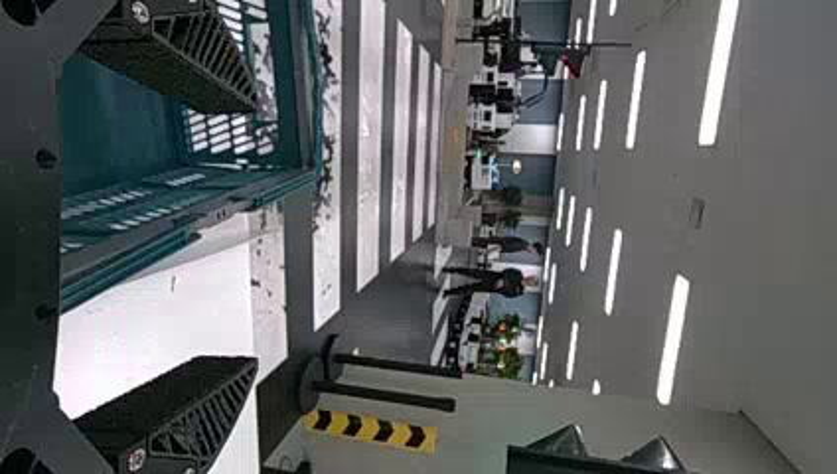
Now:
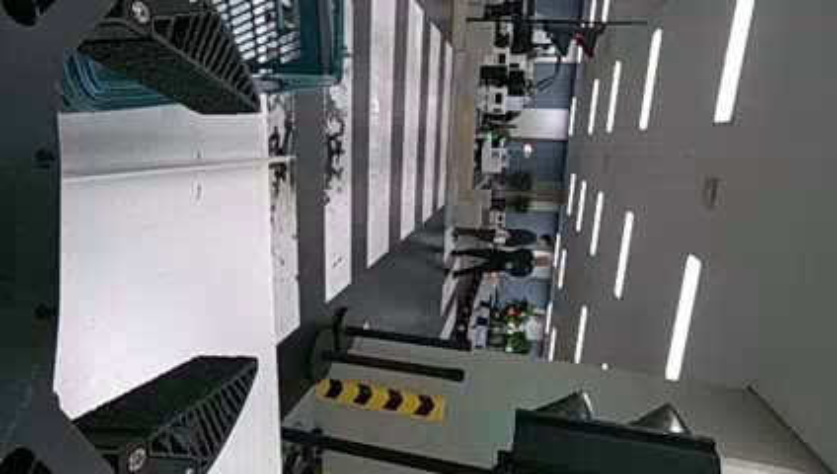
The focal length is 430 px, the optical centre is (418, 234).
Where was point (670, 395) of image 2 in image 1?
[661, 420]
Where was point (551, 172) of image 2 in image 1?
[541, 187]
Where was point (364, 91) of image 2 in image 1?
[353, 115]
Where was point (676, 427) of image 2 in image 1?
[669, 463]
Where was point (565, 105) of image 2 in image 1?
[553, 121]
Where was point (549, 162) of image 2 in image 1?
[539, 177]
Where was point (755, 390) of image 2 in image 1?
[746, 414]
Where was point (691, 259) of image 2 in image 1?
[680, 279]
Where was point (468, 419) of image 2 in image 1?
[460, 450]
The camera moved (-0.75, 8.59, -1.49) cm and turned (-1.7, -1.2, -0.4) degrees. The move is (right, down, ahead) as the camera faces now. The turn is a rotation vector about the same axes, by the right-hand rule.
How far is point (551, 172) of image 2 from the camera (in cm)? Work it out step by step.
Match in image 1: (541, 187)
Lens distortion: small
With the camera's turn undone = (541, 187) rotated by (1.7, 1.2, 0.4) degrees = (552, 175)
Disparity in y = 175 - 172 = 3 px, too small to triangulate
Depth by eye ≈ 1343.6 cm
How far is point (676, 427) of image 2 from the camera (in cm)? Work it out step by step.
Match in image 1: (669, 463)
Lens distortion: small
With the camera's turn undone = (669, 463) rotated by (1.7, 1.2, 0.4) degrees = (676, 451)
Disparity in y = 451 - 427 = 24 px
Pixels from centre = 451 - 234 = 217 px
Depth = (focal length × move down - pixels from centre × move ahead) / disparity = (430 × 8.59 - 217 × (-1.49)) / 24 = (3693.7 - (-323.33)) / 24 = 4017.03 / 24 = 167.4 cm
